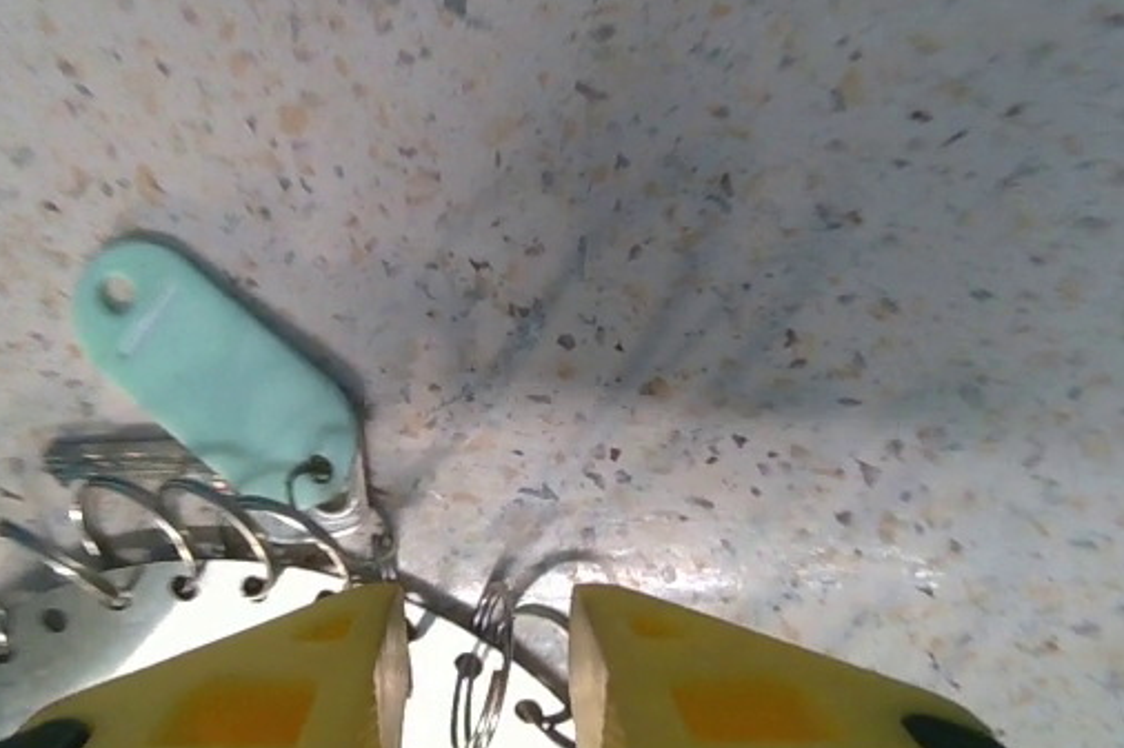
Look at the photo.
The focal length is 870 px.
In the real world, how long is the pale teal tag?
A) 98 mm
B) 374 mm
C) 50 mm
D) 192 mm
C)

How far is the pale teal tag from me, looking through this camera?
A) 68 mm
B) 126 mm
B)

